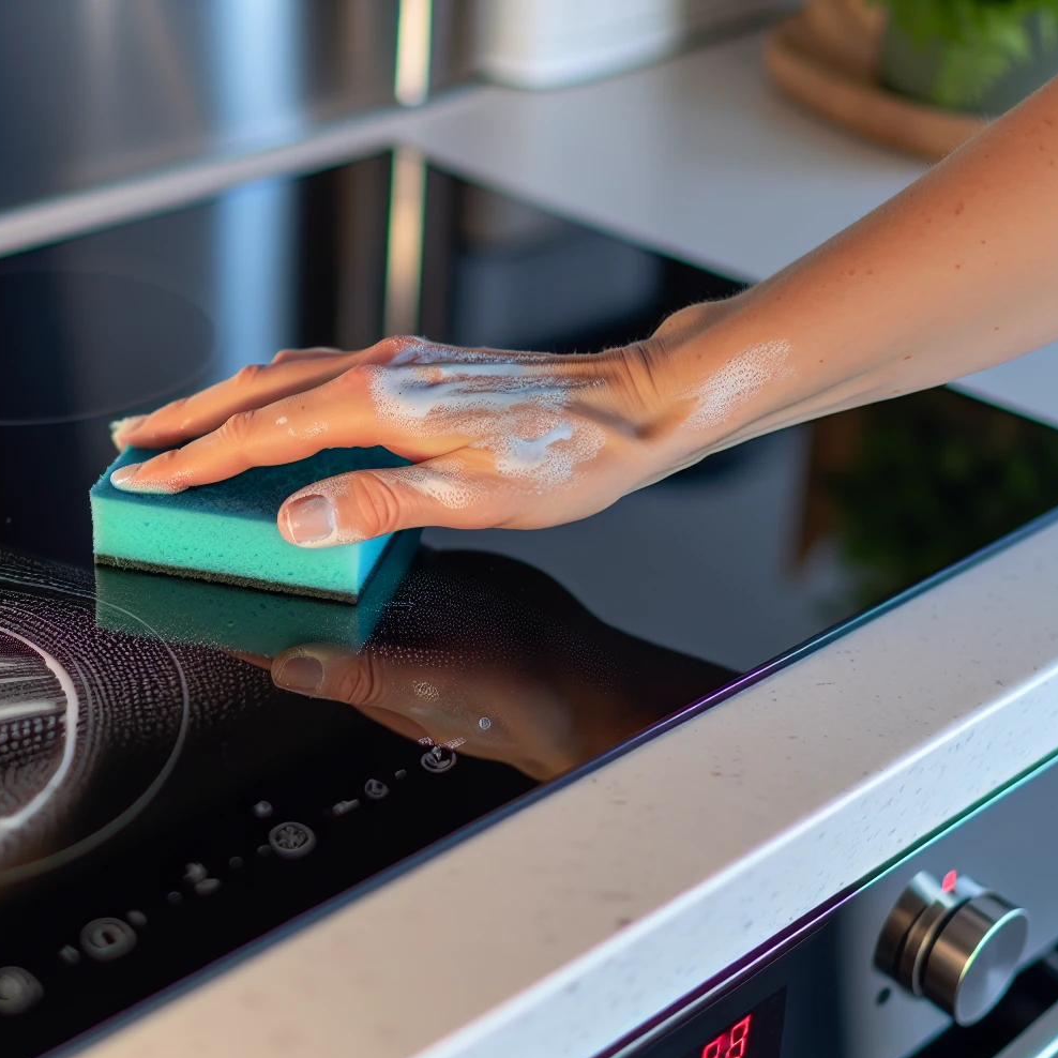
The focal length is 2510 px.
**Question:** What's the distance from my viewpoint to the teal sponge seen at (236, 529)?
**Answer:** 759 mm

